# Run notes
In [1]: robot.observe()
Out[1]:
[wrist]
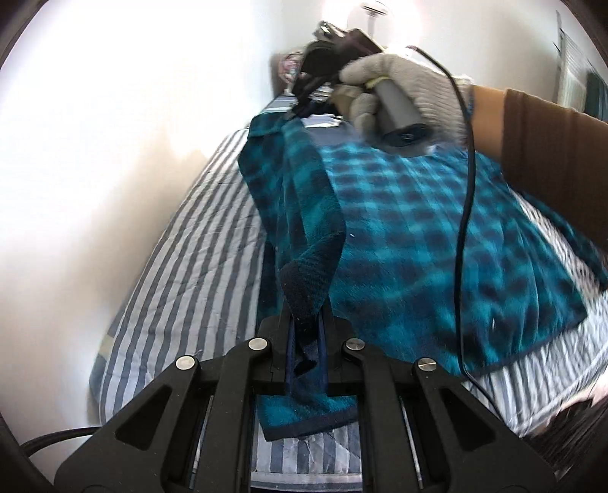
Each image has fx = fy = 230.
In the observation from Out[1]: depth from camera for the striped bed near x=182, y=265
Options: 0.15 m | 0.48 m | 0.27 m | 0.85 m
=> 0.27 m
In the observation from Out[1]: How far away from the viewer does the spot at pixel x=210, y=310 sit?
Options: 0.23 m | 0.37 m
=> 0.23 m
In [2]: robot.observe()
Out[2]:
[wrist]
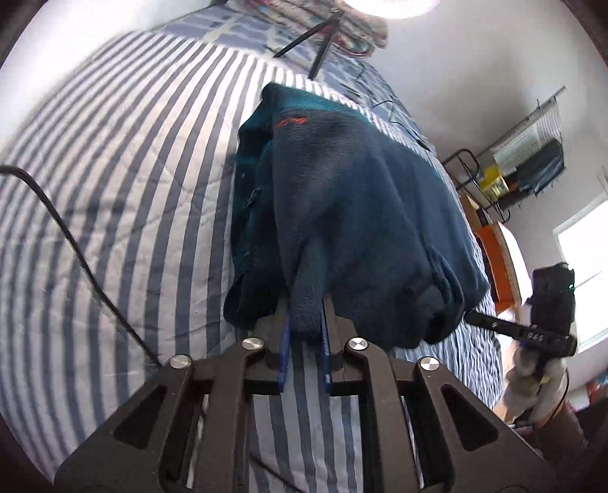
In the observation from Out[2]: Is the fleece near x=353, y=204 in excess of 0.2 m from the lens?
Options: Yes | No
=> No
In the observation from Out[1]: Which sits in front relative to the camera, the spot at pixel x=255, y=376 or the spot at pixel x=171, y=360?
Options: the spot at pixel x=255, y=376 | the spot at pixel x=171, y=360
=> the spot at pixel x=255, y=376
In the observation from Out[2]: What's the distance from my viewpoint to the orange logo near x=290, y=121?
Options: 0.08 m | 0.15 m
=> 0.15 m
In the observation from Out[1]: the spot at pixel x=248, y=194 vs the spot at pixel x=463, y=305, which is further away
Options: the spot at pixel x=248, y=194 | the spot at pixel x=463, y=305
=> the spot at pixel x=248, y=194
